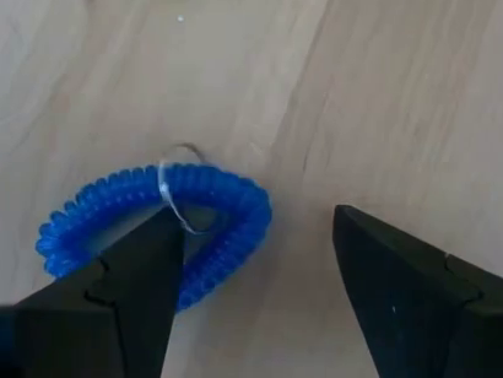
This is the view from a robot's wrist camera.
Is the blue coil sitting left or right of the fingertips?
left
